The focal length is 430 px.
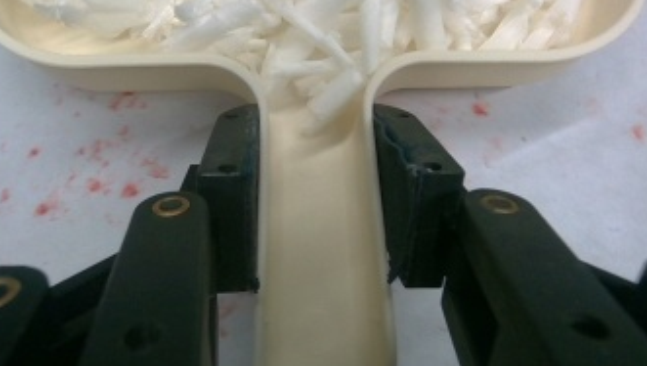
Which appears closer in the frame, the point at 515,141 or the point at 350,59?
the point at 350,59

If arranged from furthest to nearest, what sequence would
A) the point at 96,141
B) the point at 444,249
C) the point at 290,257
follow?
the point at 96,141, the point at 290,257, the point at 444,249

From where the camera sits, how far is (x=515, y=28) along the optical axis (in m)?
0.107

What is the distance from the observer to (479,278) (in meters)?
0.063

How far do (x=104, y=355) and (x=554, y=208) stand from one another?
0.118 metres

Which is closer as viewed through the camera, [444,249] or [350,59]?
[444,249]

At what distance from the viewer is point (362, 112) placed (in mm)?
95

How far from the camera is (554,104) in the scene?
12.9 centimetres

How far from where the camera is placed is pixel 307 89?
100mm

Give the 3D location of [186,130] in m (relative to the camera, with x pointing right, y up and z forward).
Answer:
(-0.040, 0.015, 0.119)

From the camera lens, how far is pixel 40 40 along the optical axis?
0.098 m

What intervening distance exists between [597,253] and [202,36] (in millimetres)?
118

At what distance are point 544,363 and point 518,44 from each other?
83 millimetres

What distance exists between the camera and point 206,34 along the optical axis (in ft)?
0.321

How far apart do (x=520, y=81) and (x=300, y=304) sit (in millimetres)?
78

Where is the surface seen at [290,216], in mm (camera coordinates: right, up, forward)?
(-8, -8, 98)

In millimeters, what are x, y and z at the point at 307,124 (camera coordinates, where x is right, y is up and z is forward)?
(-4, 14, 101)

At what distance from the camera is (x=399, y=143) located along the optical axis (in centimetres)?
8.2

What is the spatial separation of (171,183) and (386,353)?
0.232 ft

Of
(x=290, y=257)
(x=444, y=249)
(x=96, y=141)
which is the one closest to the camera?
(x=444, y=249)

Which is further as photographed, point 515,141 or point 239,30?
point 515,141

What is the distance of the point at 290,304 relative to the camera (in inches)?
3.72
